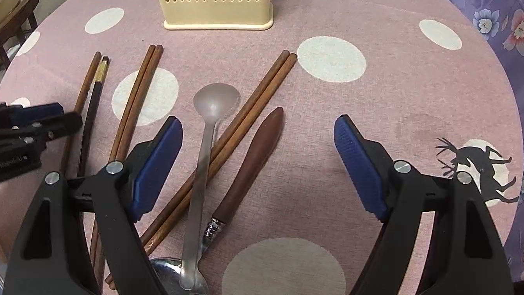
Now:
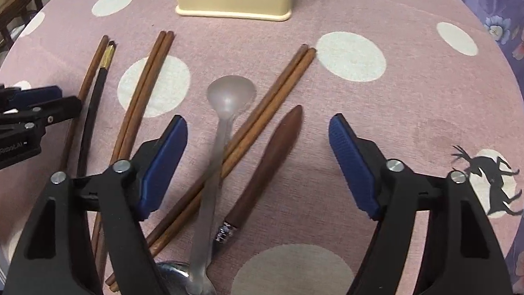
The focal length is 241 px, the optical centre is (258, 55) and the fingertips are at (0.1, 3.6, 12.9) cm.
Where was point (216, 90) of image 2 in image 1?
[202, 98]
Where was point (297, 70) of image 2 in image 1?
[278, 75]
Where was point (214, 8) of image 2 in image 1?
[199, 21]
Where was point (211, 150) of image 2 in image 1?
[199, 153]
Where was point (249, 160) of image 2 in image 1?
[234, 161]
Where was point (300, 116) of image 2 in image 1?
[281, 117]
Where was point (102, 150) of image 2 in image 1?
[99, 158]
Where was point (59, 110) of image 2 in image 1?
[60, 126]
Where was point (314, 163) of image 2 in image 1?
[297, 161]
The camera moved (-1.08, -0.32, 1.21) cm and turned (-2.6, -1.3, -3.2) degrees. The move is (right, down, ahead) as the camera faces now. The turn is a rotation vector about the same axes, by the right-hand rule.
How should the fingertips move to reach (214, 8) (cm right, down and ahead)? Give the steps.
Match in image 1: (199, 21)
Lens distortion: small
With the camera's turn undone = (199, 21) rotated by (2.6, 1.3, 3.2) degrees = (207, 7)
Parallax in x = 207 - 214 = -7 px, too small to triangulate
Depth ≈ 25.6 cm
Right of the camera ≈ -4.8 cm
Down from the camera ≈ -5.1 cm
From the fingertips = (right, down, depth) - fingertips = (-4.8, -5.1, 25.6) - (0.1, 3.6, 12.9) = (-4.9, -8.7, 12.7) cm
Between the fingers? no
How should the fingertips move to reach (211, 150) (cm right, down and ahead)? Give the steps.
Match in image 1: (199, 153)
Lens distortion: too large to triangulate
Depth ≈ 15.0 cm
Right of the camera ≈ -3.1 cm
Down from the camera ≈ 6.4 cm
From the fingertips = (right, down, depth) - fingertips = (-3.1, 6.4, 15.0) - (0.1, 3.6, 12.9) = (-3.2, 2.8, 2.1) cm
Between the fingers? no
